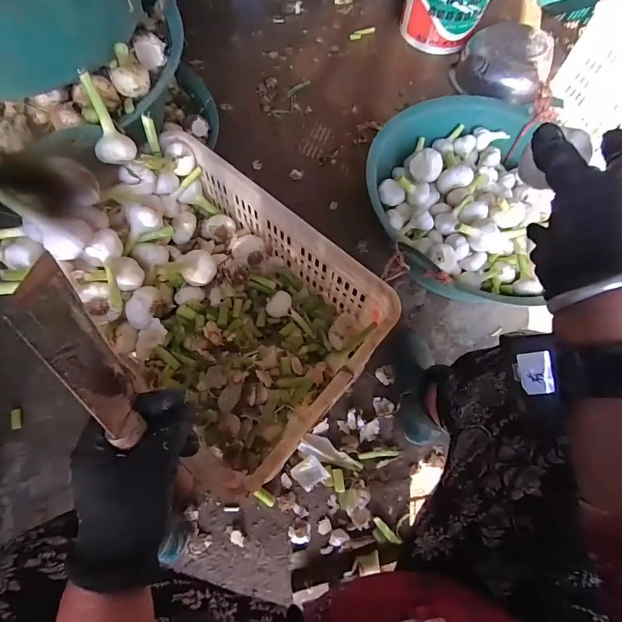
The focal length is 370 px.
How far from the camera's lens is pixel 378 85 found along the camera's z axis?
1190 mm

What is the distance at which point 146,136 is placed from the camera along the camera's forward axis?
623 millimetres

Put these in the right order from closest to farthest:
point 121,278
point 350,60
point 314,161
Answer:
point 121,278, point 314,161, point 350,60

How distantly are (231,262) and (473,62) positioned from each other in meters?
1.110

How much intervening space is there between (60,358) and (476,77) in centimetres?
138.8

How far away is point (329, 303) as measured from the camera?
0.691m

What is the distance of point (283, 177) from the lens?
1007 millimetres

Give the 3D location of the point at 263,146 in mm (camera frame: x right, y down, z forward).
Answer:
(-136, -470, 1051)

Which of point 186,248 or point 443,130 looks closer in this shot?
point 186,248

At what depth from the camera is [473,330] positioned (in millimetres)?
881

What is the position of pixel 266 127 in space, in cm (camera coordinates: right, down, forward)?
(-13.0, -53.9, 108.2)

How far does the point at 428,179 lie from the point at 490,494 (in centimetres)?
67.5

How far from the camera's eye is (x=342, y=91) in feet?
3.786

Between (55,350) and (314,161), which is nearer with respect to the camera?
(55,350)

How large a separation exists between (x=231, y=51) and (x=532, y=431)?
4.380 ft

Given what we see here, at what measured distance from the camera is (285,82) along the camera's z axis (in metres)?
1.150

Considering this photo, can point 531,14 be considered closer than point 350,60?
No

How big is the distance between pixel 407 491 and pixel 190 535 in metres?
0.407

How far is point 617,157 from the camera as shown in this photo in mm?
301

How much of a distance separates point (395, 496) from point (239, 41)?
1379mm

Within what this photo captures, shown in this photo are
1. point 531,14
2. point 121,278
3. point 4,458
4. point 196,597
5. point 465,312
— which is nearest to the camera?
point 196,597

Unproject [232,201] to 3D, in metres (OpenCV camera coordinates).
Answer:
(-0.148, -0.207, 0.694)

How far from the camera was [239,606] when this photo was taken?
0.376m
